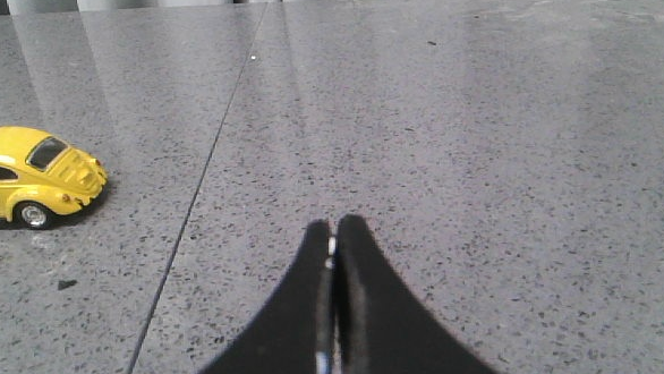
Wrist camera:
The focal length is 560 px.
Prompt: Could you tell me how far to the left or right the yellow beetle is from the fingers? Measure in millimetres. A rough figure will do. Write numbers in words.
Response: left by one hundred forty-nine millimetres

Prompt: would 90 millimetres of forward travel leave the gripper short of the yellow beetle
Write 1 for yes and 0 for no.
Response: 1

